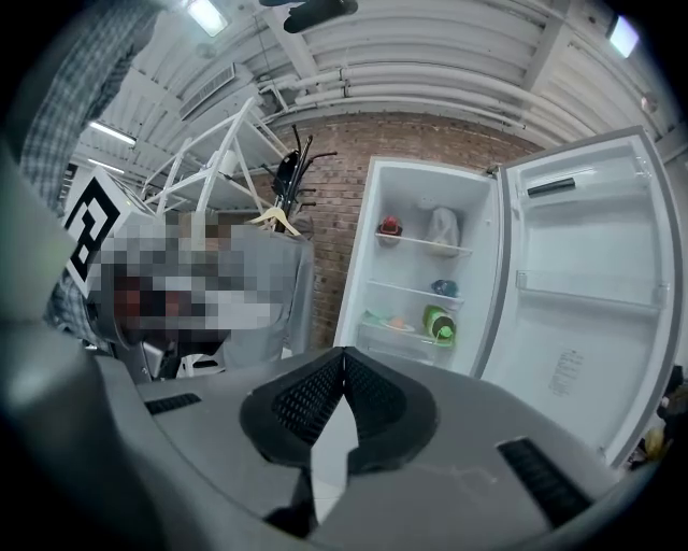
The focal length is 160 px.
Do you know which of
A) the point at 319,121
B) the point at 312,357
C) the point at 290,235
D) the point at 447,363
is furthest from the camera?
the point at 319,121

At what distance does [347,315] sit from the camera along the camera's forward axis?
20.59 inches

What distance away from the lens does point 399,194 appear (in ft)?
2.19

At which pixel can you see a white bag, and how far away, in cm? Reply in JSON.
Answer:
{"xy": [441, 227], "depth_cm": 68.0}

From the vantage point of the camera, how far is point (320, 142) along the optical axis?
1261 mm

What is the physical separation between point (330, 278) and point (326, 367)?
107.2 cm

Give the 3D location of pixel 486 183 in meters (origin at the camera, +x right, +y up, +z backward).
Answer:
(0.498, 0.304, -0.422)

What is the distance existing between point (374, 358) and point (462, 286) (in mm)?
687

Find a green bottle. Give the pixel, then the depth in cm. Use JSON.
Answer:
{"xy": [439, 324], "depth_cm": 54.8}

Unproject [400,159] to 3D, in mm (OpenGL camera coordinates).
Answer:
(202, 399, -506)

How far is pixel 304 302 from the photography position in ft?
2.25

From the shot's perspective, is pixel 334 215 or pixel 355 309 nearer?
pixel 355 309

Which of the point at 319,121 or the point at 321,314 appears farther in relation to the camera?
the point at 319,121

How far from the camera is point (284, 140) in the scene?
138.7 cm

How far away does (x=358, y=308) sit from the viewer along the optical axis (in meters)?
0.62

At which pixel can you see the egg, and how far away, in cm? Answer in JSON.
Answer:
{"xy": [396, 322], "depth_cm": 63.8}

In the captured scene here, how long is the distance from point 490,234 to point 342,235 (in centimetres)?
88.8

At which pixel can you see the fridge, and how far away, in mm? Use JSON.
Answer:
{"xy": [430, 270], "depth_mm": 843}

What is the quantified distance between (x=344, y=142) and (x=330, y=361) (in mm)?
1601

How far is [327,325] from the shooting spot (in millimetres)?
1141

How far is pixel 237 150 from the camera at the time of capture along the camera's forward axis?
28.97 inches
